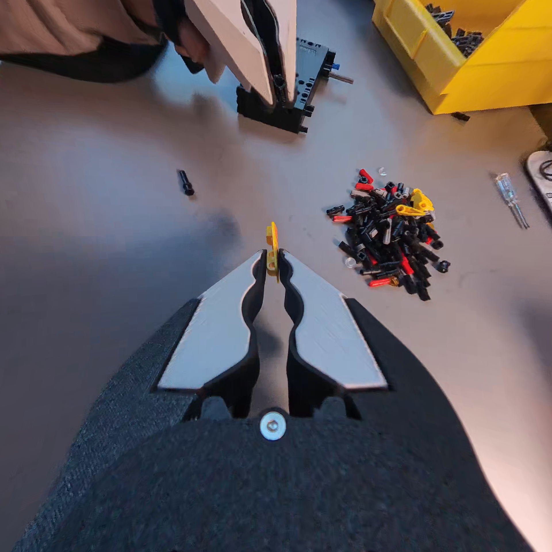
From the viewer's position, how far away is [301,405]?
0.486 feet

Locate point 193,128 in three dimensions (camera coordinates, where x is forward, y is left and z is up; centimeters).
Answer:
(22.3, 8.0, 14.2)

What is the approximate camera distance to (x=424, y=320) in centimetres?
17.6

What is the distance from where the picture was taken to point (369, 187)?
0.211m

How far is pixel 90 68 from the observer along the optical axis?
221 mm

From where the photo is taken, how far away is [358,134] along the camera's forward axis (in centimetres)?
24.0

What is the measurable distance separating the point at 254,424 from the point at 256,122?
261 mm

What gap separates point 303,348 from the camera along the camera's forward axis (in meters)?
0.074

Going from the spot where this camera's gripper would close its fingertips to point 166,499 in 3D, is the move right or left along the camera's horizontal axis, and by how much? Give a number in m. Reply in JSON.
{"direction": "left", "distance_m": 0.020}

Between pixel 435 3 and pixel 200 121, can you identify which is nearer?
pixel 200 121

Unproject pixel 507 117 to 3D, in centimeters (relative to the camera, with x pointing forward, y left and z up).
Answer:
(27.2, -27.1, 18.6)

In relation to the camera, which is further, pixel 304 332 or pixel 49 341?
pixel 49 341

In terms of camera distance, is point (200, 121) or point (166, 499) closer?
point (166, 499)

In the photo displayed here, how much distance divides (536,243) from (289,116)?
256mm

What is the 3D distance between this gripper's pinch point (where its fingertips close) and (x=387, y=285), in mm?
96

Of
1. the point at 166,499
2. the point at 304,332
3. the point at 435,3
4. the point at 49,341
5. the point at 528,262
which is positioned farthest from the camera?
the point at 435,3

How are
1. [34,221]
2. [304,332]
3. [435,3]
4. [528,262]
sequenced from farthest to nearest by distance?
[435,3] > [528,262] > [34,221] > [304,332]

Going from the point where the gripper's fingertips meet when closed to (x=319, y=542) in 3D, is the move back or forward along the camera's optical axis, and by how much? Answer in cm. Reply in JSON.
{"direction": "back", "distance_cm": 11.5}

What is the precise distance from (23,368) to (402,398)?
0.205 m

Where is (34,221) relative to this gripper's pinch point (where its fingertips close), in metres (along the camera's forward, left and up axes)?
(0.022, 0.182, 0.026)

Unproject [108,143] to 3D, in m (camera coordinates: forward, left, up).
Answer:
(0.206, 0.150, 0.119)

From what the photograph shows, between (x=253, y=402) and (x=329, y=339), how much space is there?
96mm

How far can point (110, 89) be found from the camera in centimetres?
22.9

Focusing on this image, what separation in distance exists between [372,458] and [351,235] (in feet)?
0.552

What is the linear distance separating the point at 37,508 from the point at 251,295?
16.0cm

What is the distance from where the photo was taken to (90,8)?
190 mm

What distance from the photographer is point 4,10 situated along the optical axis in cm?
18.3
